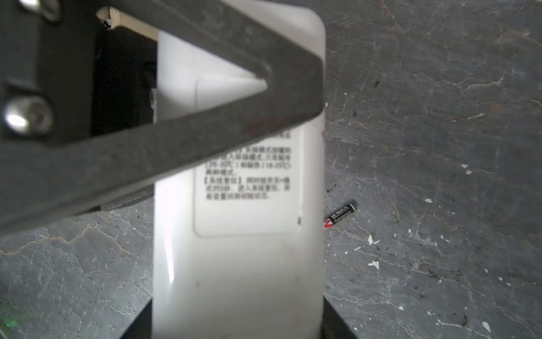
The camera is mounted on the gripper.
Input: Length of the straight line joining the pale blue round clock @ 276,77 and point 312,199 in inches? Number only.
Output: Not visible
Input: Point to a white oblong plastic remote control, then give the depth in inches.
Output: 238,262, 2.5 inches
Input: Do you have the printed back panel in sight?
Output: Yes
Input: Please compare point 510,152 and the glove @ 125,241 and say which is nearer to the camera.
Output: Not found
